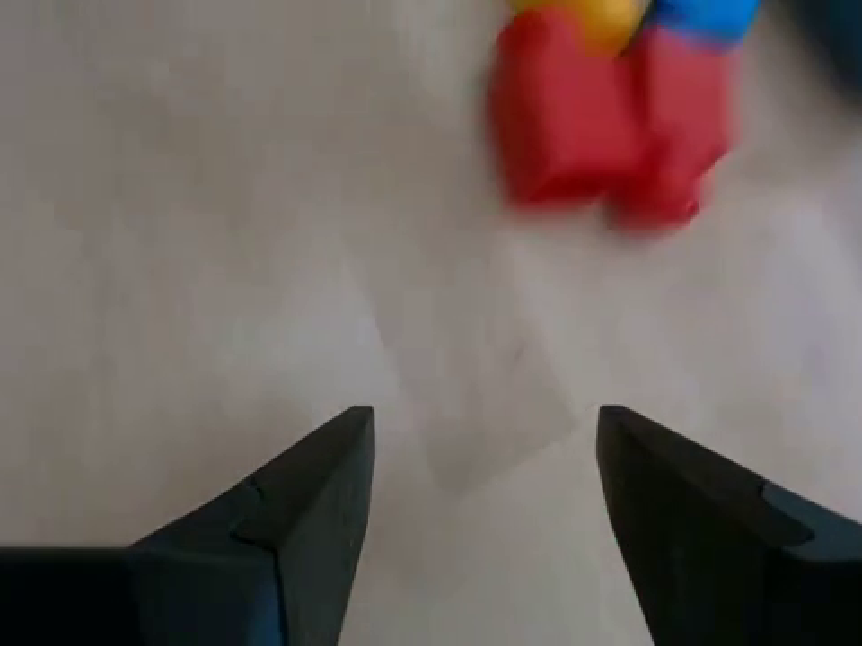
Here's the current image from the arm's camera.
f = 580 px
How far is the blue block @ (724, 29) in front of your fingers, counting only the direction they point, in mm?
around 120 mm
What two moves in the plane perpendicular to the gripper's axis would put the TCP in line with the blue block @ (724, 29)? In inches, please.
3.4 in right and 3.2 in up
